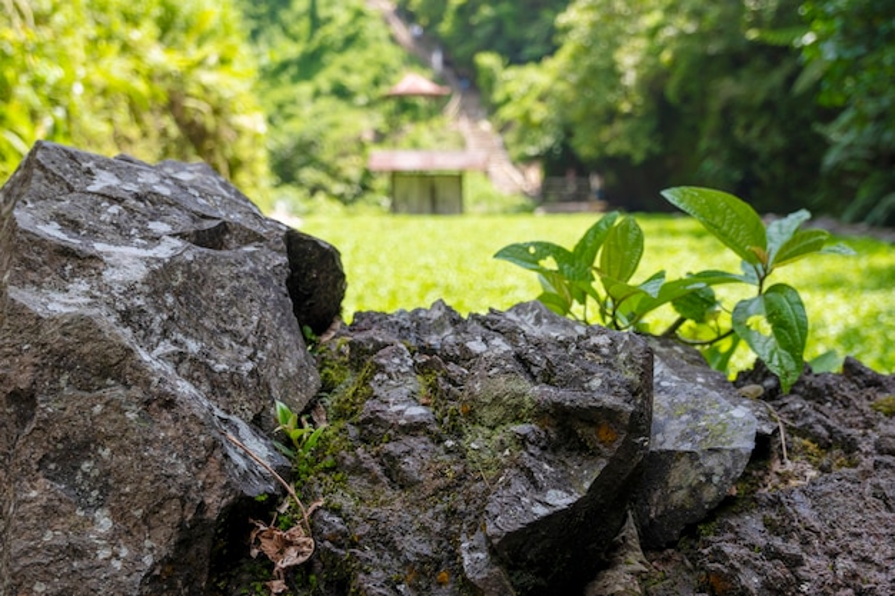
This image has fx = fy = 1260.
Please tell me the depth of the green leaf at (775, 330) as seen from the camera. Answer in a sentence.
By my estimate, the green leaf at (775, 330) is 1.45 metres from the camera.

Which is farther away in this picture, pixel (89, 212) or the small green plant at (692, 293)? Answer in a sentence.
Between the small green plant at (692, 293) and pixel (89, 212), the one that lies farther from the camera is the small green plant at (692, 293).

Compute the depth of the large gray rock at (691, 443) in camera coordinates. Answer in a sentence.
In camera coordinates, the large gray rock at (691, 443) has a depth of 1.30 metres.

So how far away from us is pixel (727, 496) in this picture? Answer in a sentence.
Pixel (727, 496) appears at a camera distance of 1.29 metres.

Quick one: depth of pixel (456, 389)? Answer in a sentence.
The estimated depth of pixel (456, 389) from the camera is 1.28 metres.

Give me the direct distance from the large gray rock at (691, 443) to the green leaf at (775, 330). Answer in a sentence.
The vector from the large gray rock at (691, 443) to the green leaf at (775, 330) has a length of 0.23 metres.

